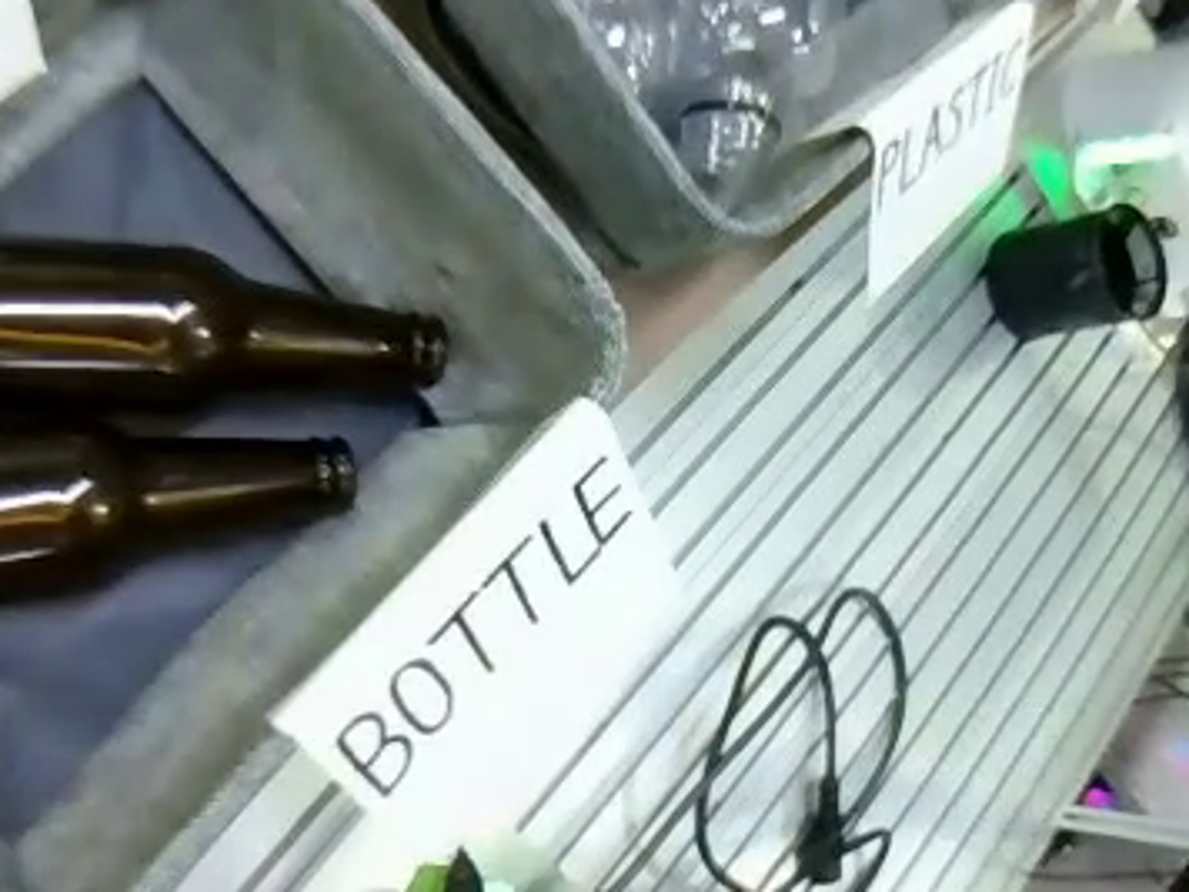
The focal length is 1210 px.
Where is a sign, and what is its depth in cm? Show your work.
Pixel: (502, 603)
Opposite edges: (358, 804), (645, 501)
Apparent span = sqrt((645 - 358)^2 + (804 - 501)^2) = 417 px
Real span: about 12.8 cm
Depth = focal length * real span / apparent span = 1210 * 12.8 / 417 = 37.1 cm
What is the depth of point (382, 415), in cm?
42.2
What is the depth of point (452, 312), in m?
0.407
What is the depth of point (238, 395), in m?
0.391
